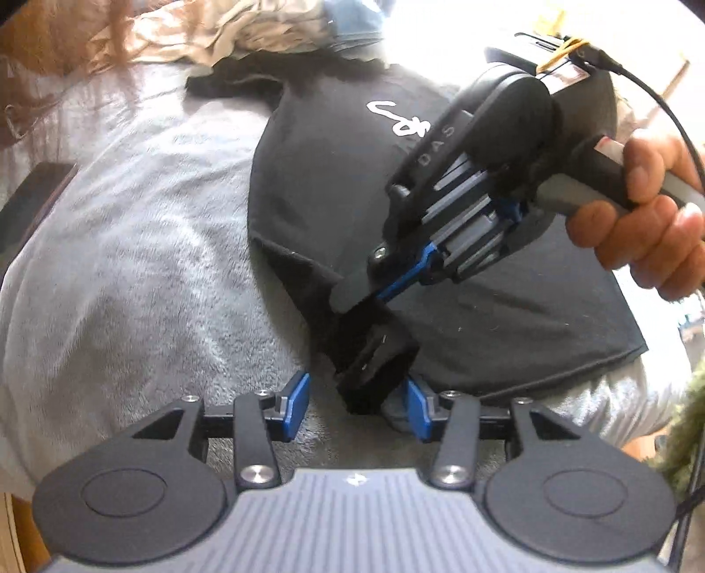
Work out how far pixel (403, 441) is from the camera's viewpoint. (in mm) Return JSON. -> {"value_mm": 205}
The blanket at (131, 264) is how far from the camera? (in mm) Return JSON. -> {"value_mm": 200}
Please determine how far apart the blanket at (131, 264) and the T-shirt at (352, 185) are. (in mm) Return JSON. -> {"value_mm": 201}
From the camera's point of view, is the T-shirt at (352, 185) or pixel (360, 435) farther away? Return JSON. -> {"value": "T-shirt at (352, 185)"}
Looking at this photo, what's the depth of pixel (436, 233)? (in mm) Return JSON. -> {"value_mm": 163}
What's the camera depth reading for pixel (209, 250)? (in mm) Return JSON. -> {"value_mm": 224}
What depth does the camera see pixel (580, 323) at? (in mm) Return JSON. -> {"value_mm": 287}
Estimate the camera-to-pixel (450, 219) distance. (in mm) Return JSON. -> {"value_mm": 149}
